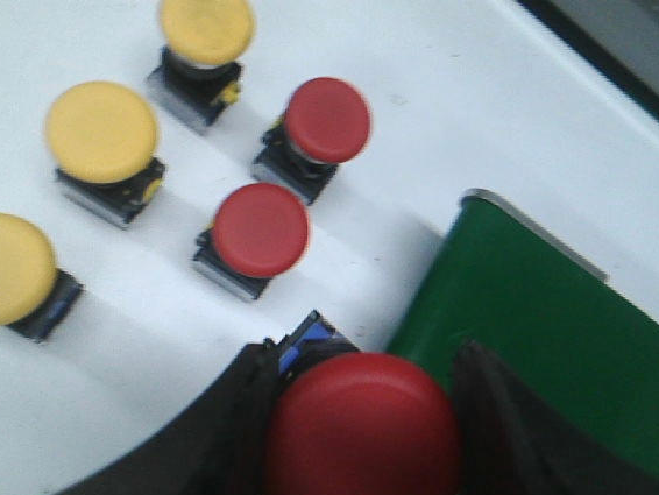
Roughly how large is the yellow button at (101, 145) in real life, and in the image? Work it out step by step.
True size ≈ 3.8 cm
Edges: (101, 82), (101, 183)
Size in the image = 183 - 82 = 101 px
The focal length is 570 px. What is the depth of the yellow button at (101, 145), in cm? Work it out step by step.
Distance = focal length * true size / size in the image = 570 * 3.8 / 101 = 21.4 cm
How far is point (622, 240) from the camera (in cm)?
38.2
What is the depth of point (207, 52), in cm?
22.9
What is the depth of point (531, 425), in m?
0.090
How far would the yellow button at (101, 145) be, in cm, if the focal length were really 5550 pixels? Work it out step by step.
Distance = focal length * true size / size in the image = 5550 * 3.8 / 101 = 208.8 cm
